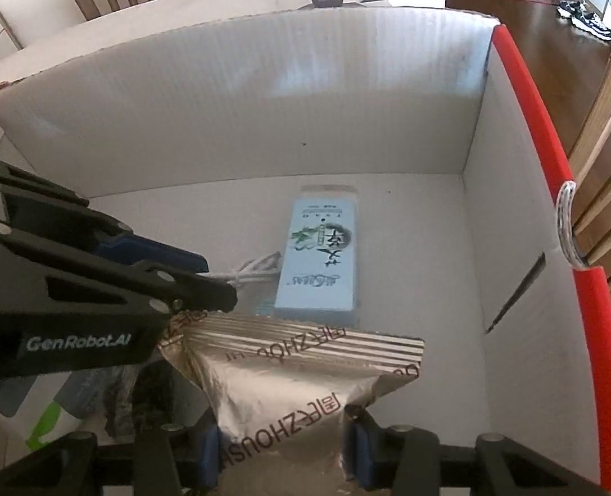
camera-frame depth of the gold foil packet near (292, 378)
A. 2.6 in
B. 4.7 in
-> B
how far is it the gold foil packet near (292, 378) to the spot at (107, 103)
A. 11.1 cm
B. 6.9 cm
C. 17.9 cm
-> C
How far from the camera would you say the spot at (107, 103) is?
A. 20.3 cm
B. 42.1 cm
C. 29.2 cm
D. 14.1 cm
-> A
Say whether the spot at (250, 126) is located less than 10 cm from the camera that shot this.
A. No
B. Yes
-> A
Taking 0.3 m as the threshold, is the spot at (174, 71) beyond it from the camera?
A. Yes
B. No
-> B
